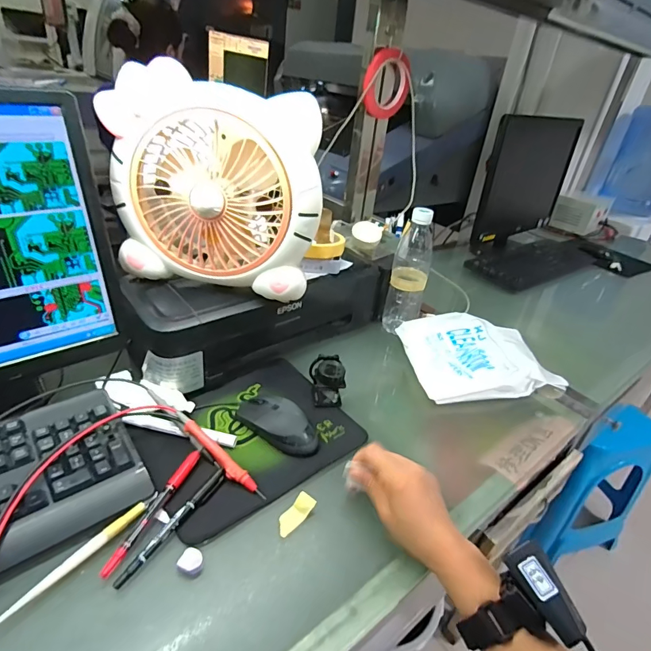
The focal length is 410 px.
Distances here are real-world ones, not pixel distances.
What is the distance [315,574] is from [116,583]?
17.5 cm

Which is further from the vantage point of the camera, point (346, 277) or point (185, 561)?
point (346, 277)

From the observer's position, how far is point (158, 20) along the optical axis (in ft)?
4.12

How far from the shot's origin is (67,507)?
0.39 meters

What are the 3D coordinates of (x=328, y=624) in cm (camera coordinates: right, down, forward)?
(0.3, 25.9, 35.7)

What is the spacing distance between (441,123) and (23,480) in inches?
58.12

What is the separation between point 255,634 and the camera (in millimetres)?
345

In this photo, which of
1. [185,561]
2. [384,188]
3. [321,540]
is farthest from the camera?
[384,188]

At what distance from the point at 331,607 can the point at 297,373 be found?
1.043 feet

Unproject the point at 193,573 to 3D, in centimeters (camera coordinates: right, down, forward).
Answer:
(-11.9, 22.3, 37.3)

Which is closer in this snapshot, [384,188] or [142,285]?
[142,285]

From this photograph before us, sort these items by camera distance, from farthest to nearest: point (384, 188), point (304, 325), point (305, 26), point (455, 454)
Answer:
point (305, 26) > point (384, 188) > point (304, 325) > point (455, 454)

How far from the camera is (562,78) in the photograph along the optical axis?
1.31 meters

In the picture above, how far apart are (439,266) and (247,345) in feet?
2.15

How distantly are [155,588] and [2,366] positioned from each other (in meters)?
0.29

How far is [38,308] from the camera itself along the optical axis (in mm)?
457

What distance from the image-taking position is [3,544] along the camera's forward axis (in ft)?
1.18

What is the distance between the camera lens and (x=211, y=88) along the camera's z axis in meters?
0.45

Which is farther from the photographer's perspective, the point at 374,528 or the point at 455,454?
the point at 455,454

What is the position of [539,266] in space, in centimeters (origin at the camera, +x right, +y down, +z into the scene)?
(54.9, -15.1, 104.8)

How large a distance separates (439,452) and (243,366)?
0.30m

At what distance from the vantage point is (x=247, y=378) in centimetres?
62.1

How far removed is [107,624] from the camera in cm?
33.8
